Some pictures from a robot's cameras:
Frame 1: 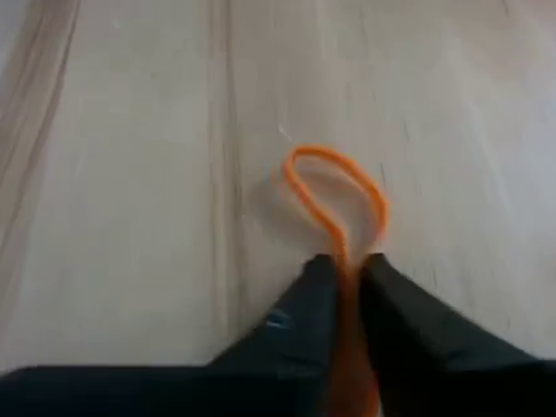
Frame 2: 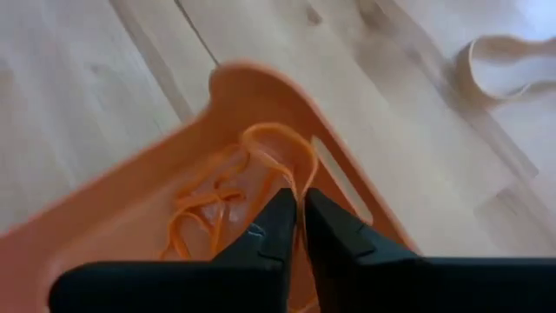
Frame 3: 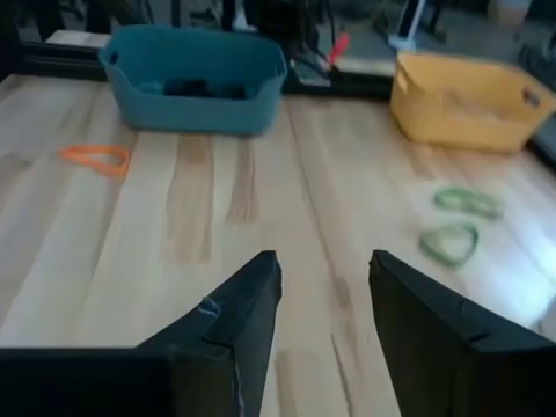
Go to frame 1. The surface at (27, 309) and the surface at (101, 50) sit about 0.077 m from each other.
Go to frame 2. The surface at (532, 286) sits 0.036 m from the camera.
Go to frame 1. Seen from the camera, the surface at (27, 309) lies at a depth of 0.099 m.
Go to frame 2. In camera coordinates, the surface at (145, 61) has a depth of 0.212 m.
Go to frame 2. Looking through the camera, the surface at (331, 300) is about 0.075 m away.
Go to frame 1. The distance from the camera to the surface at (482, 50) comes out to 0.129 m.
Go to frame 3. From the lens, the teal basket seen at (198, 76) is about 0.528 m away.
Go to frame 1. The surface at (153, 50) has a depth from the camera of 0.130 m.
